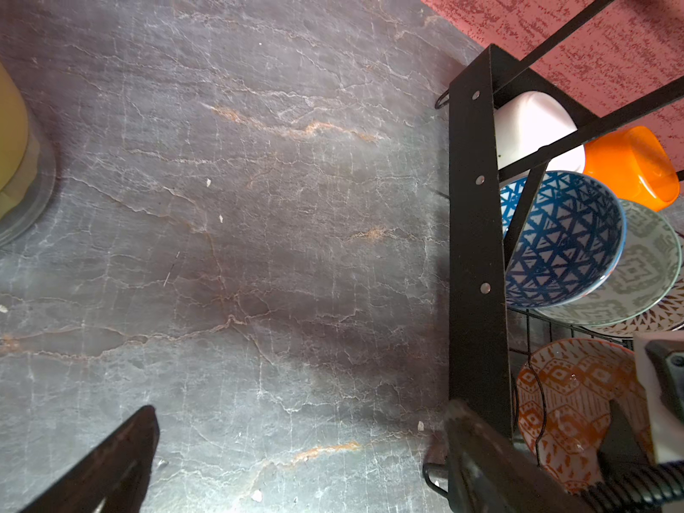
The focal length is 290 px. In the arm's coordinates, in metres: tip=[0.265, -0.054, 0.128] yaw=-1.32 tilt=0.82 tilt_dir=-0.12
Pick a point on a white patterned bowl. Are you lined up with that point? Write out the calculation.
White patterned bowl: at (642, 278)
Where the gripper would land if lowered straight down: (236, 381)
Error right in the picture ≈ 0.342 m
Error up in the picture ≈ 0.073 m
Picture right, in the arm's axes = (cos(yaw), sin(yaw)) = (cos(-1.32), sin(-1.32)) = (0.248, -0.969)
Picture up, in the arm's axes = (-sin(yaw), cos(yaw)) = (0.969, 0.248)
Move = error right · picture right + error up · picture up = 0.342 · (0.248, -0.969) + 0.073 · (0.969, 0.248) = (0.156, -0.313) m
Target = tip + move = (0.265, -0.054) + (0.156, -0.313) = (0.421, -0.367) m
Length of the move = √(0.156² + (-0.313)²) = 0.350 m
Lined up (within 0.02 m)? 0.350 ≥ 0.02, so no
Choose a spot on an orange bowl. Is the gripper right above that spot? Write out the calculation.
Orange bowl: at (627, 161)
Where the gripper would land if lowered straight down: (236, 381)
Error right in the picture ≈ 0.362 m
Error up in the picture ≈ 0.185 m
Picture right, in the arm's axes = (cos(yaw), sin(yaw)) = (cos(-1.32), sin(-1.32)) = (0.248, -0.969)
Picture up, in the arm's axes = (-sin(yaw), cos(yaw)) = (0.969, 0.248)
Move = error right · picture right + error up · picture up = 0.362 · (0.248, -0.969) + 0.185 · (0.969, 0.248) = (0.269, -0.305) m
Target = tip + move = (0.265, -0.054) + (0.269, -0.305) = (0.534, -0.359) m
Length of the move = √(0.269² + (-0.305)²) = 0.407 m
Lined up (within 0.02 m)? 0.407 ≥ 0.02, so no
